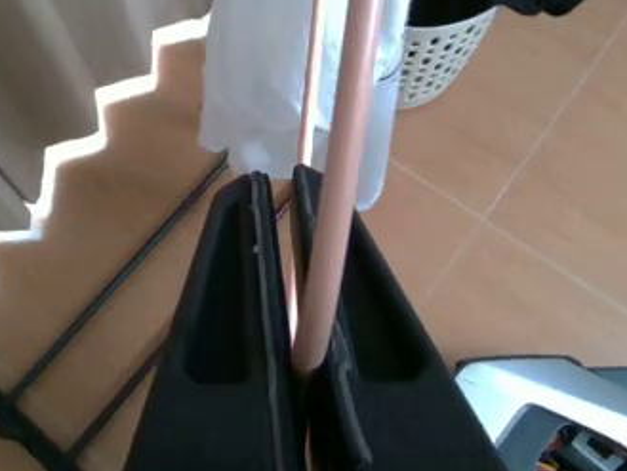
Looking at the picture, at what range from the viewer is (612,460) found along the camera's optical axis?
3.187 feet

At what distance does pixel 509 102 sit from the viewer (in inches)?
60.51

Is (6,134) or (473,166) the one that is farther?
(473,166)

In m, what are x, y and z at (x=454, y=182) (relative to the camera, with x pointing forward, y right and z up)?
(1.447, 0.310, 0.123)

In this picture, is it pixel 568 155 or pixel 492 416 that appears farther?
pixel 568 155

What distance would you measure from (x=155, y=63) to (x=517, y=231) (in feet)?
2.954

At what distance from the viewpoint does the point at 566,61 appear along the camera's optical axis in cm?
159.5

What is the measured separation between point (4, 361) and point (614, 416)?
1.045m

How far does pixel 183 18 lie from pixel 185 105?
0.201 meters

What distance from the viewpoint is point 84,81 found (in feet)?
3.762

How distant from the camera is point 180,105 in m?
1.400

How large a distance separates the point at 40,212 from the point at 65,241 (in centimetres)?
9.5

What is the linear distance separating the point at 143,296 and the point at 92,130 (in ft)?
1.219

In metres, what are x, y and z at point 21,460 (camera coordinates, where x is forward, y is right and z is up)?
(1.081, -0.537, -0.415)

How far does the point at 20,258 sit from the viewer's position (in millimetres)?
1239

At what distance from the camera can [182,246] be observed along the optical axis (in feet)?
4.151

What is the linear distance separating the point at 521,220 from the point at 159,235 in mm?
789

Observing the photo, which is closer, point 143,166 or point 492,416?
point 492,416

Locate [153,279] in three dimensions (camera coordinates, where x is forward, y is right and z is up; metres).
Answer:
(1.241, -0.331, -0.088)

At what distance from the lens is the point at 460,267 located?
137.1 centimetres

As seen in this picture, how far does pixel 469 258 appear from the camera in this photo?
1.380 meters
